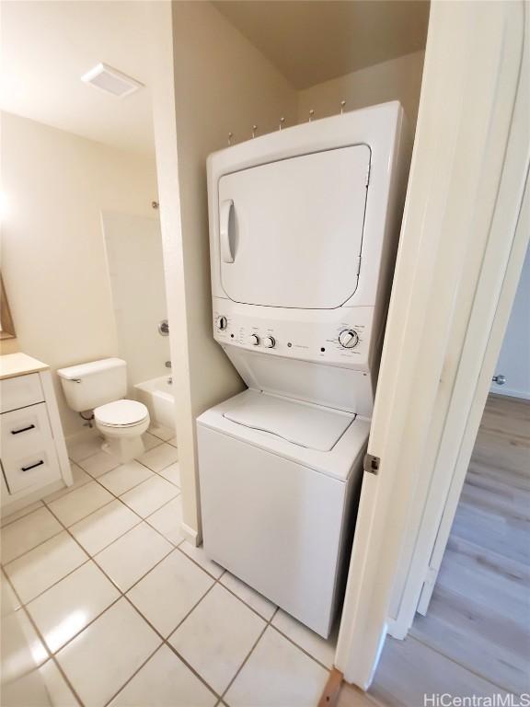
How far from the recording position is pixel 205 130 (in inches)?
43.6

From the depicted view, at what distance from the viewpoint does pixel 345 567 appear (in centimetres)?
109

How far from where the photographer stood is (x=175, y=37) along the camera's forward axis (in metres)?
0.95

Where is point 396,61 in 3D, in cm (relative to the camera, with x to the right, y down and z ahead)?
(61, -136, 129)

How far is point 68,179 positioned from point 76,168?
111 millimetres

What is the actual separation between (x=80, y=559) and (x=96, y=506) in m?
0.36

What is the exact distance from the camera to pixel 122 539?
1.55 m

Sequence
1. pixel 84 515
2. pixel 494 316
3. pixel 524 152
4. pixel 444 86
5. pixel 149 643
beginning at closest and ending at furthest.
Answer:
pixel 444 86 < pixel 524 152 < pixel 494 316 < pixel 149 643 < pixel 84 515

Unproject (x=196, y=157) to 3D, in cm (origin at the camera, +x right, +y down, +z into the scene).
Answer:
(-27, -77, 109)

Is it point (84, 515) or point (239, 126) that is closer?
point (239, 126)

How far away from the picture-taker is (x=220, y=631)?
1.15 metres

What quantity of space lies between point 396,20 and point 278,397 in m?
1.63

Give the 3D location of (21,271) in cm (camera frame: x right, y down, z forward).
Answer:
(-166, -56, 189)

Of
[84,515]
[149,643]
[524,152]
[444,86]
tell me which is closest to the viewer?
[444,86]

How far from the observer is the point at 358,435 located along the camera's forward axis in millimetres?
1039

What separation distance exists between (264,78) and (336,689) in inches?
100

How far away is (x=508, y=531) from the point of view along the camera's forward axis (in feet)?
5.39

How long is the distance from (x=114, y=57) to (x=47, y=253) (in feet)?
4.28

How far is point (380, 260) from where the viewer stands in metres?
0.80

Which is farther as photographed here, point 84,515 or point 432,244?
point 84,515

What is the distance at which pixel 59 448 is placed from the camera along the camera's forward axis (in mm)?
1839

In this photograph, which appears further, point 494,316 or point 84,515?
point 84,515

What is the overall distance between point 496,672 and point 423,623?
24cm
